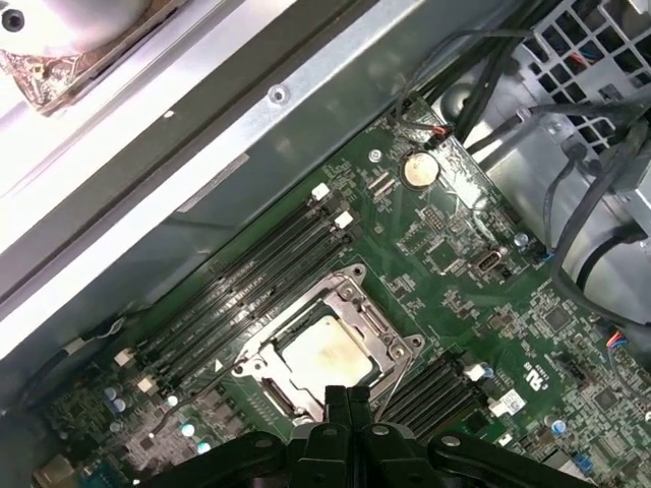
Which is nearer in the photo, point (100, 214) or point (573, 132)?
point (100, 214)

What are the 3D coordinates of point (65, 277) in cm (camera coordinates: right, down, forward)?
(-6.1, 0.7, 9.5)

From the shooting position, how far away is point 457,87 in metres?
0.254

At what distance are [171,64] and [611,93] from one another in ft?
0.848

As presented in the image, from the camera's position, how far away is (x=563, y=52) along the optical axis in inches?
8.39

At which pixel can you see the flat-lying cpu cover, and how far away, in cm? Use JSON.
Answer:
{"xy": [357, 281], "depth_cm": 24.1}

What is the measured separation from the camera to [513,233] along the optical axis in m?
0.241

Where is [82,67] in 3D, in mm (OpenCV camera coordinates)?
(-153, -116, 255)

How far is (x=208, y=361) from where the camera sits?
0.796 ft

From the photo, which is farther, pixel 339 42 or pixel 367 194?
pixel 367 194

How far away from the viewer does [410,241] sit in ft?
0.794

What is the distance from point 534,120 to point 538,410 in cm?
18.0

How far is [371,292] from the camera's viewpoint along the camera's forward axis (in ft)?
0.798

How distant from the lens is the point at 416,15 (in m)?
0.102

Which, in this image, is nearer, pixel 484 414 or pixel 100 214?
pixel 100 214

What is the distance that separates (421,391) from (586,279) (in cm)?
12.2

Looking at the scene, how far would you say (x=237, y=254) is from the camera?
0.794 ft

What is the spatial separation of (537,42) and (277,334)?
8.76 inches
